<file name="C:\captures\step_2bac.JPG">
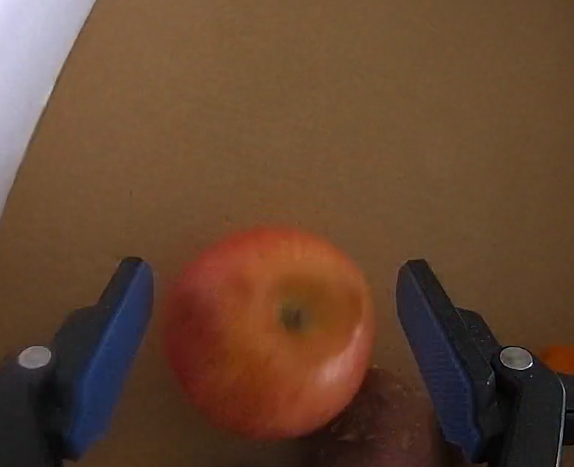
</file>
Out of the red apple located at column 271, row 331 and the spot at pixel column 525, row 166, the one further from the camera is the spot at pixel column 525, row 166.
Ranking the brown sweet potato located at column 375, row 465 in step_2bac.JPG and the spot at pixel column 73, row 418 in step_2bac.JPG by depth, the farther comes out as the brown sweet potato located at column 375, row 465 in step_2bac.JPG.
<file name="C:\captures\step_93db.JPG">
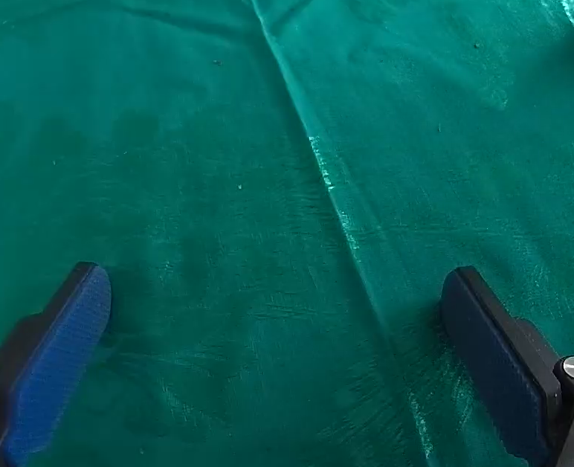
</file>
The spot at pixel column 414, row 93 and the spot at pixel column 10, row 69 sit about 16.4 cm from each other.
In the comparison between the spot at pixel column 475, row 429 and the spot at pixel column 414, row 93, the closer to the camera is the spot at pixel column 475, row 429.
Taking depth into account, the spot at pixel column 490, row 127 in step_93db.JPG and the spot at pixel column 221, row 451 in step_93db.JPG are 13.3 cm apart.
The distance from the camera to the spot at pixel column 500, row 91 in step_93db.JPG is 15.6 cm.
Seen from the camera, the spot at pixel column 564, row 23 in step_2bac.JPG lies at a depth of 21.9 cm.
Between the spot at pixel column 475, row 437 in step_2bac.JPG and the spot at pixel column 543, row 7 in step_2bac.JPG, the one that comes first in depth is the spot at pixel column 475, row 437 in step_2bac.JPG.
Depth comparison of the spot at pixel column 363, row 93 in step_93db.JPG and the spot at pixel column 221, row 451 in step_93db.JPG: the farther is the spot at pixel column 363, row 93 in step_93db.JPG.
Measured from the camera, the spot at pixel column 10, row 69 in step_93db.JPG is 15.7 cm away.
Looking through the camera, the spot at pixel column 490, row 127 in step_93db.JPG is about 14.8 cm away.
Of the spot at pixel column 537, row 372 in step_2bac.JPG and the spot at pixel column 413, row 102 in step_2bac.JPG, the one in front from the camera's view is the spot at pixel column 537, row 372 in step_2bac.JPG.
